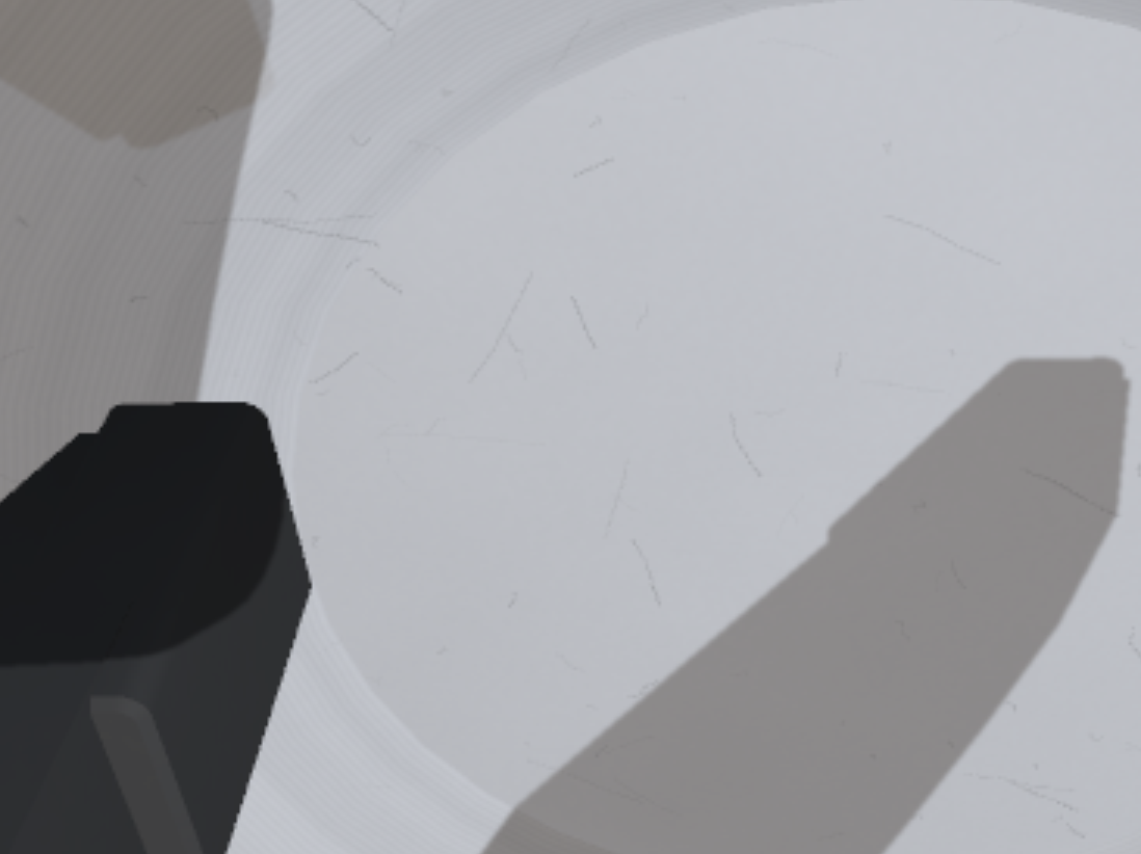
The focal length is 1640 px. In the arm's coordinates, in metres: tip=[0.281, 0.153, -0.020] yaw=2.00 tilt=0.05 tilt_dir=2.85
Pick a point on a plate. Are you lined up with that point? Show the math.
Plate: at (849, 235)
Where the gripper would land: (793, 260)
Offset right in the picture ≈ 0.004 m
Offset up in the picture ≈ 0.002 m
Picture right, in the arm's axes = (cos(yaw), sin(yaw)) = (cos(2.00), sin(2.00)) = (-0.416, 0.909)
Picture up, in the arm's axes = (-sin(yaw), cos(yaw)) = (-0.909, -0.416)
Move = offset right × picture right + offset up × picture up = 0.004 × (-0.416, 0.909) + 0.002 × (-0.909, -0.416) = (-0.003, 0.003) m
Target = tip + move = (0.281, 0.153) + (-0.003, 0.003) = (0.278, 0.156) m
Distance to move = √((-0.003)² + 0.003²) = 0.004 m
Lined up (within 0.02 m)? 0.004 < 0.02, so yes
